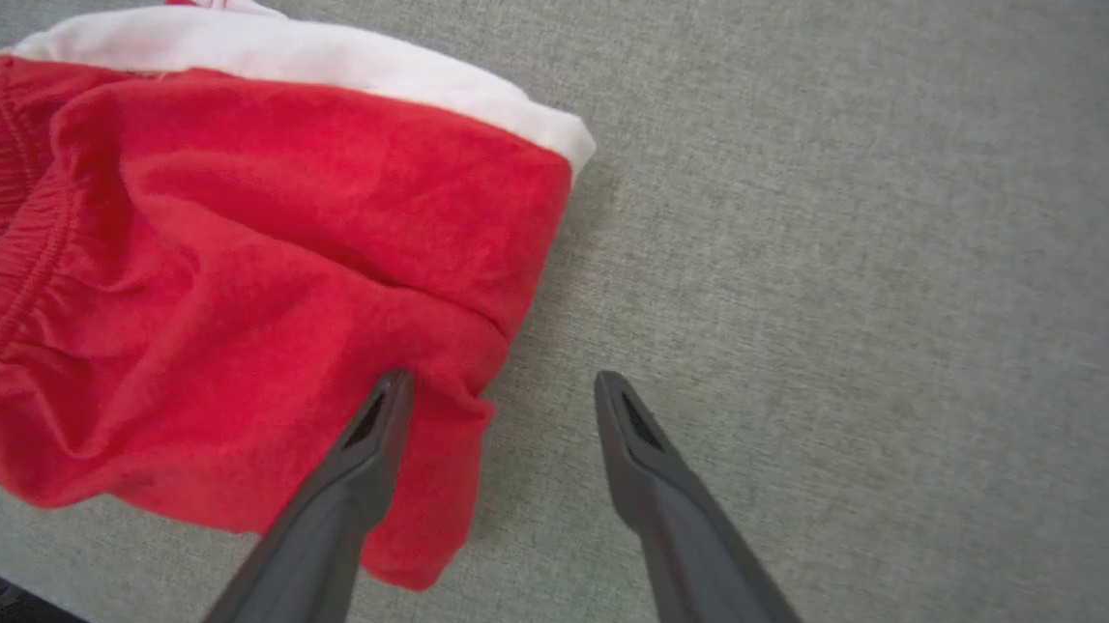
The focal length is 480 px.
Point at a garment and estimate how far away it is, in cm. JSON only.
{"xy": [254, 268], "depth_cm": 12.1}
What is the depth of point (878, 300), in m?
0.146
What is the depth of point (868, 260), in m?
0.147
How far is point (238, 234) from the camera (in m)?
0.123
